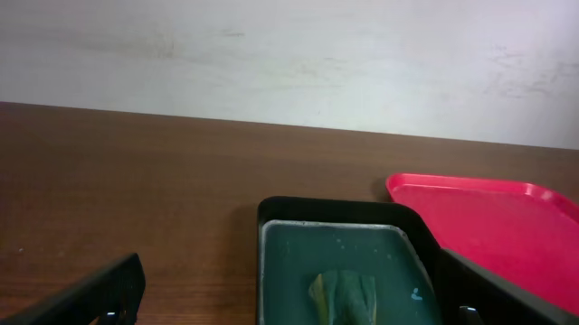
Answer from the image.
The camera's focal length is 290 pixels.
Query: How much distance separates the camera from pixel 387,268? No need to be exact.
Result: 31 cm
Query: What's the camera depth reading for pixel 216,169? No need to be exact.
Result: 45 cm
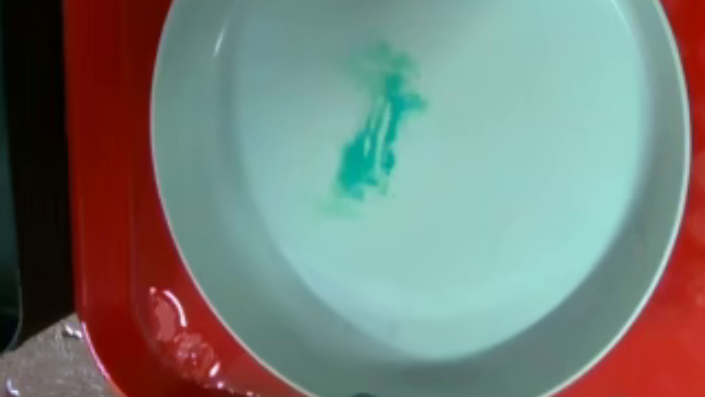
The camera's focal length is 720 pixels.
Query: How much distance separates the camera from pixel 684,80? No need to be exact.
Result: 19 cm
Query: What's the camera depth reading for pixel 232,20? No need to be exact.
Result: 27 cm
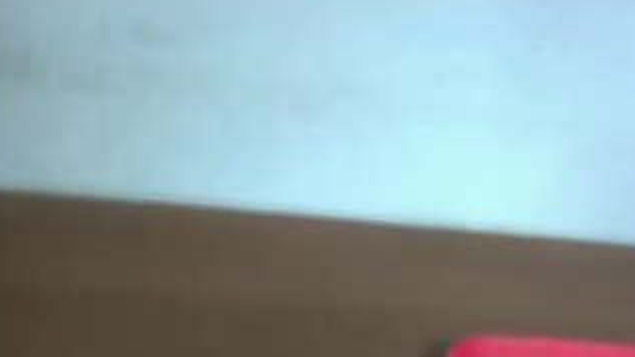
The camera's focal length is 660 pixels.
Query: How much distance separates the camera from pixel 379,194? No need to be exact.
Result: 70 cm
Query: What's the camera depth reading for pixel 476,51? No need to be exact.
Result: 64 cm
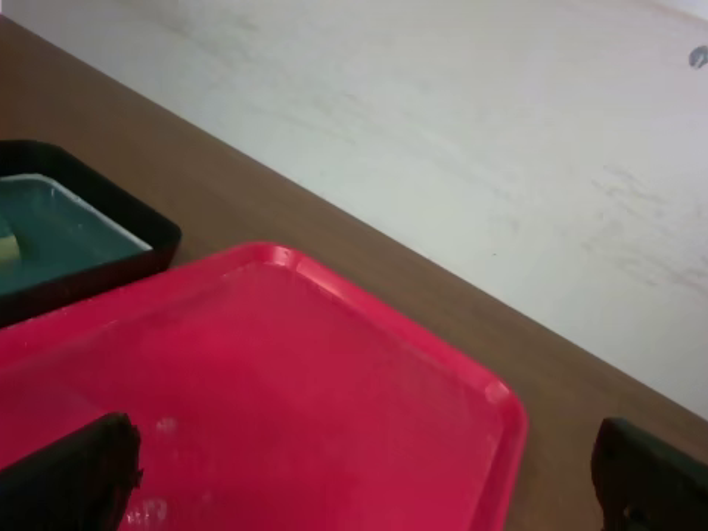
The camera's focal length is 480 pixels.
Query: How much distance separates the camera from pixel 329,64? No need to be exact.
Result: 64 cm
Query: What's the camera depth reading for pixel 571,126? No need to be exact.
Result: 53 cm
